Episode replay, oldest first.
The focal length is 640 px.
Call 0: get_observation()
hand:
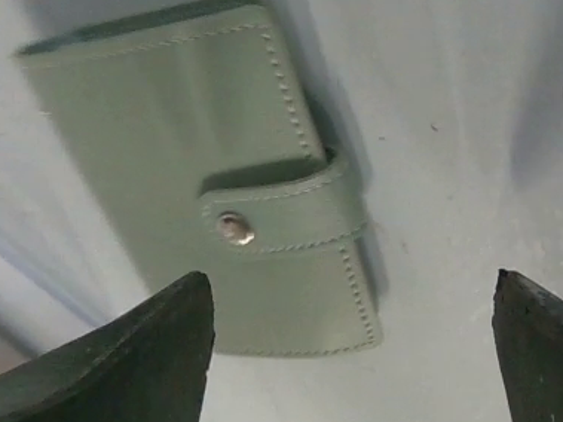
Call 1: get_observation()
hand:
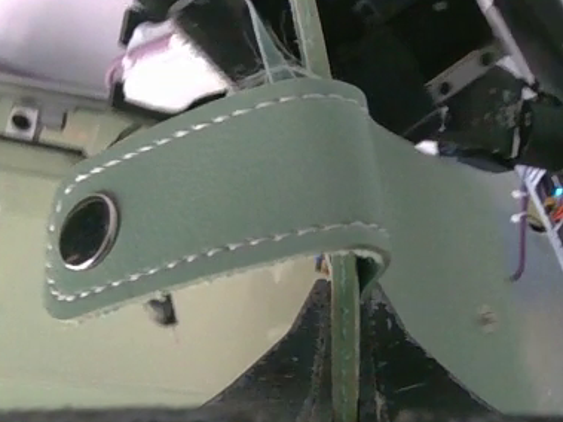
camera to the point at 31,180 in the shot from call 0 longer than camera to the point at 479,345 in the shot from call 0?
yep
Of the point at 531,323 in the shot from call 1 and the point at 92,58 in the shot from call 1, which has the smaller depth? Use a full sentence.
From the camera's viewpoint, the closer of the point at 531,323 in the shot from call 1 and the point at 92,58 in the shot from call 1 is the point at 531,323 in the shot from call 1.
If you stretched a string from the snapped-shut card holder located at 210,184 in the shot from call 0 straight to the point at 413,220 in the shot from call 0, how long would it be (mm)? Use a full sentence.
The Euclidean distance from the snapped-shut card holder located at 210,184 in the shot from call 0 to the point at 413,220 in the shot from call 0 measures 54mm.
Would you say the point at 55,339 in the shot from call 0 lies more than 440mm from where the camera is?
nope
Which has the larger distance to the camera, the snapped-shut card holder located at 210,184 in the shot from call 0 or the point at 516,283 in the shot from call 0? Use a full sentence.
Of the two, the snapped-shut card holder located at 210,184 in the shot from call 0 and the point at 516,283 in the shot from call 0, the farther is the snapped-shut card holder located at 210,184 in the shot from call 0.
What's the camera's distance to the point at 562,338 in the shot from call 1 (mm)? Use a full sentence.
In camera coordinates, the point at 562,338 in the shot from call 1 has a depth of 564mm.
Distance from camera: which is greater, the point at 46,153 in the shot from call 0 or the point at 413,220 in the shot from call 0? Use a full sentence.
Comparing the point at 46,153 in the shot from call 0 with the point at 413,220 in the shot from call 0, the object at greater depth is the point at 46,153 in the shot from call 0.
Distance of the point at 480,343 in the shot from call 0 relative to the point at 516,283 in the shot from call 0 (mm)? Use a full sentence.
Between the point at 516,283 in the shot from call 0 and the point at 480,343 in the shot from call 0, the distance is 61mm.
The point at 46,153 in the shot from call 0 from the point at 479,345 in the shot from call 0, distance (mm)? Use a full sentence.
The distance of the point at 46,153 in the shot from call 0 from the point at 479,345 in the shot from call 0 is about 147mm.
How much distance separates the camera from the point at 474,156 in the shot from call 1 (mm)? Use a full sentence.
In camera coordinates, the point at 474,156 in the shot from call 1 has a depth of 560mm.
